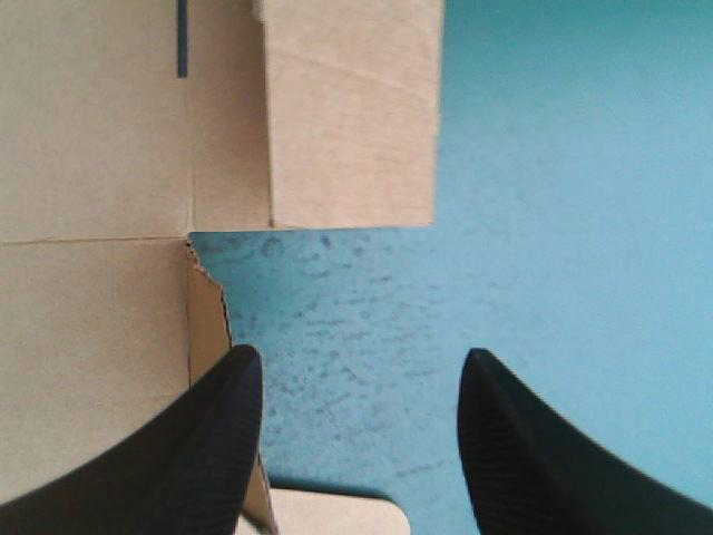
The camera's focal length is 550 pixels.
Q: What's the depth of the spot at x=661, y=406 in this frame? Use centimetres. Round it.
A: 31 cm
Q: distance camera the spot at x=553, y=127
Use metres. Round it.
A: 0.27 m
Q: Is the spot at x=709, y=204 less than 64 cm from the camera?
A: yes
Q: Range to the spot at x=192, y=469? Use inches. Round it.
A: 3 in
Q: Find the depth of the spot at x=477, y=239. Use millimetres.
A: 262 mm
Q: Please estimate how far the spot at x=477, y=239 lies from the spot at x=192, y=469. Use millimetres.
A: 205 mm
